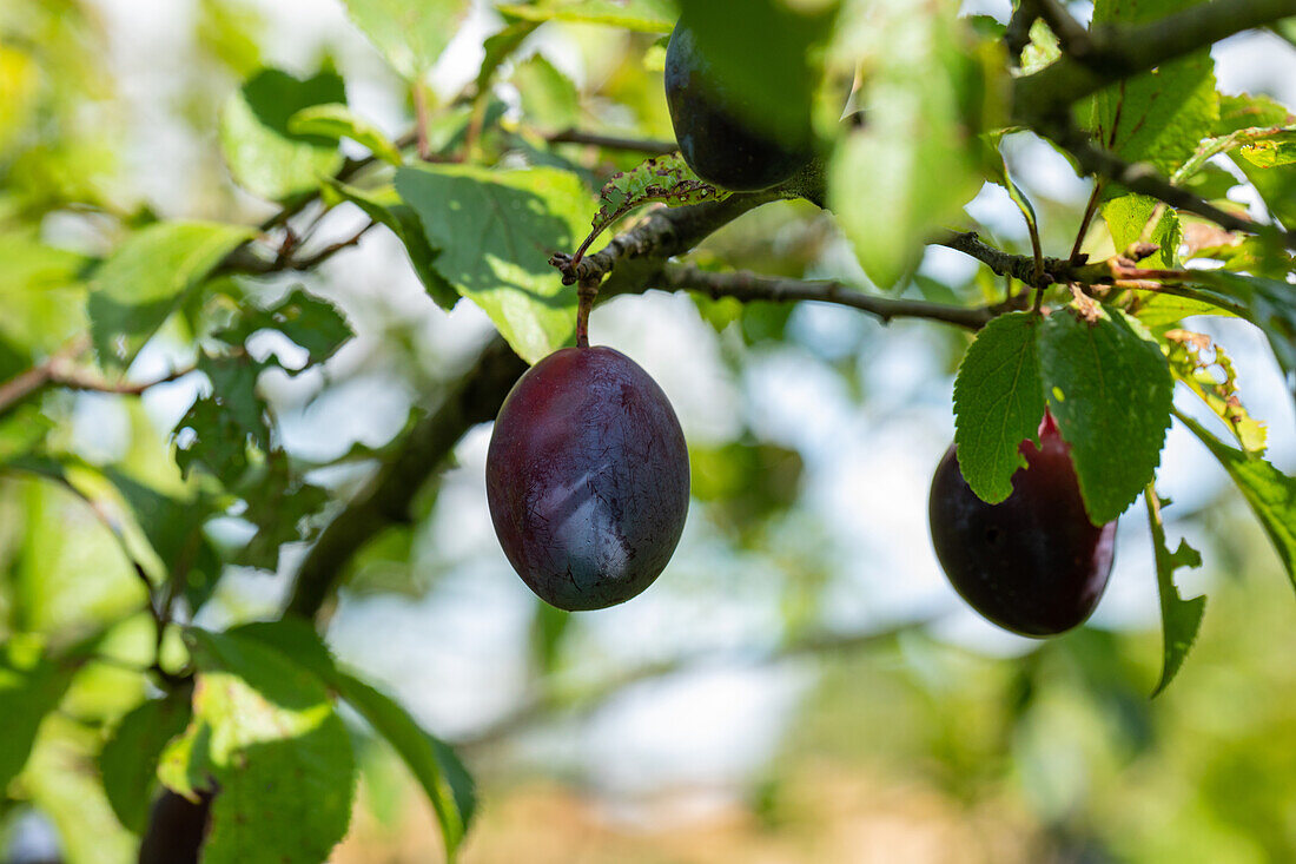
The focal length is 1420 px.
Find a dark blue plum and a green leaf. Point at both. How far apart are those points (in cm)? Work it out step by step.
Dark blue plum: pixel (587, 479), depth ≈ 22.9 cm
Green leaf: pixel (1106, 402), depth ≈ 21.9 cm
Offset across the image ≈ 8.2 cm
Depth offset = 22.9 - 21.9 = 1.0 cm
Straight-line distance = √(offset across the image² + depth offset²) = √(8.2² + 1.0²) = 8.3 cm
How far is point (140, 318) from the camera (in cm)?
28.3
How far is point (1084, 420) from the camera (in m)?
0.22
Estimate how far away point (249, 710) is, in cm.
28.9
